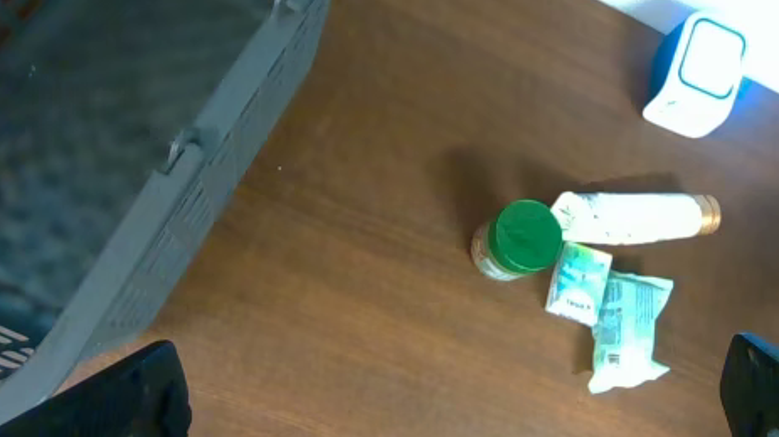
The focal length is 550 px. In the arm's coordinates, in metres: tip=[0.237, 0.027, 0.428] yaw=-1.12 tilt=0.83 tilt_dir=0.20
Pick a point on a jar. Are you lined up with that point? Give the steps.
Jar: at (517, 241)
Where the gripper would land if lowered vertically: (326, 367)
Gap right in the picture ≈ 0.156 m
Gap up in the picture ≈ 0.112 m
Picture right, in the arm's axes = (cos(yaw), sin(yaw)) = (cos(-1.12), sin(-1.12)) = (0.436, -0.900)
Picture up, in the arm's axes = (-sin(yaw), cos(yaw)) = (0.900, 0.436)
Move = gap right · picture right + gap up · picture up = 0.156 · (0.436, -0.900) + 0.112 · (0.900, 0.436) = (0.169, -0.092) m
Goal = tip + move = (0.237, 0.027) + (0.169, -0.092) = (0.406, -0.065) m
Length of the move = √(0.169² + (-0.092)²) = 0.192 m
Lined up (within 0.02 m)? 0.192 ≥ 0.02, so no
